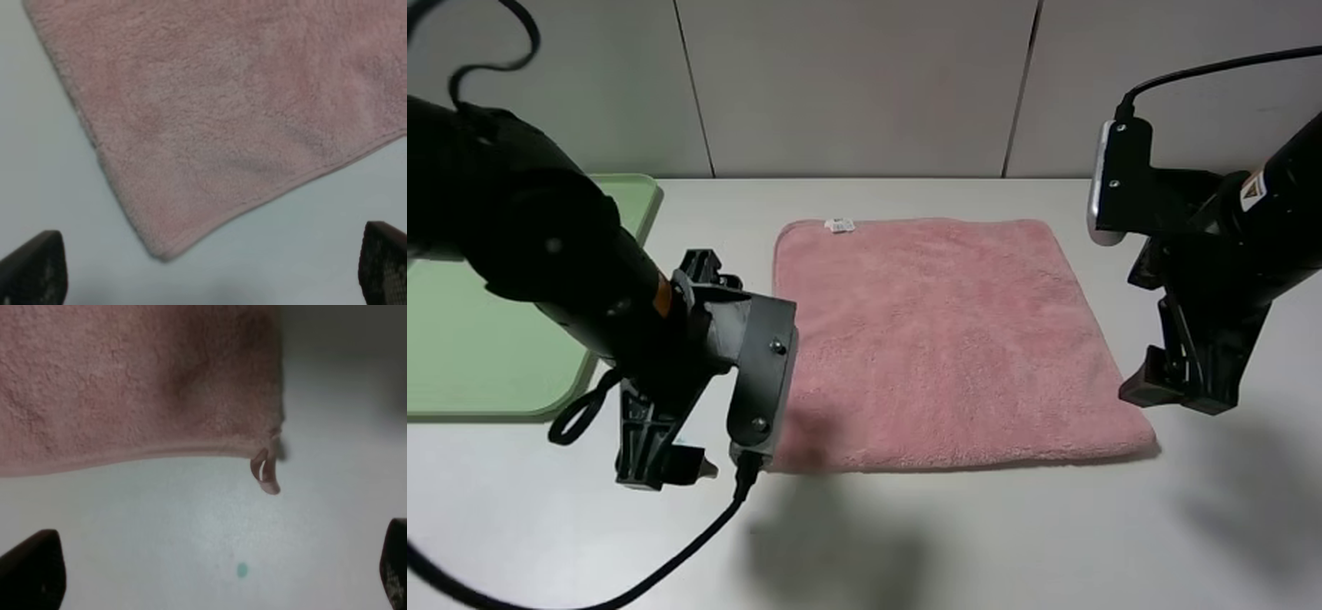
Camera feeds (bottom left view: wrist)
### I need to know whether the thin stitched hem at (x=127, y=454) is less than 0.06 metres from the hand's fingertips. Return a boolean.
False

